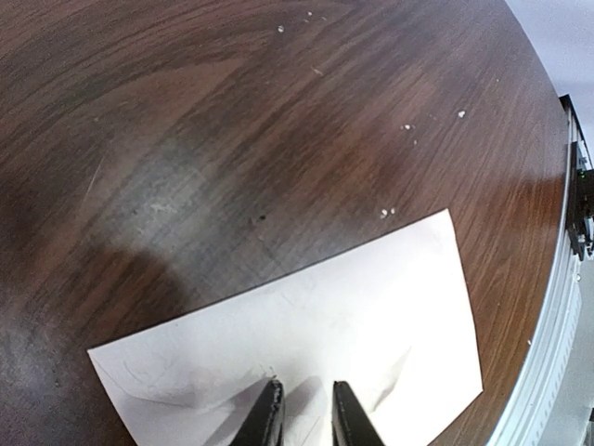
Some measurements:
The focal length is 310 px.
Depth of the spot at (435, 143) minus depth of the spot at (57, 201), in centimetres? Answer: 8.2 centimeters.
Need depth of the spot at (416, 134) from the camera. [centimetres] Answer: It's roughly 14.5 centimeters from the lens.
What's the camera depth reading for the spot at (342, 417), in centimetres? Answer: I'd estimate 7.1 centimeters.
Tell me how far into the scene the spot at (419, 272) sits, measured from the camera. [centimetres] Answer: Somewhere near 13.4 centimeters.
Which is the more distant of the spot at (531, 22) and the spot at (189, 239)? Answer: The spot at (531, 22) sits farther back.
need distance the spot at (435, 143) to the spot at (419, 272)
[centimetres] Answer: Straight line: 7.0 centimeters.
